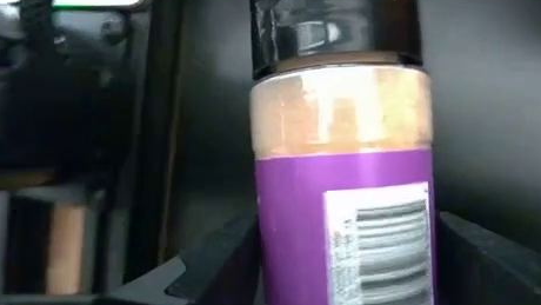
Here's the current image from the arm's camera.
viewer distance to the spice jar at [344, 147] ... 82 millimetres
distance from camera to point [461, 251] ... 79 millimetres
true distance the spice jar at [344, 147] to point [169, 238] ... 99 millimetres
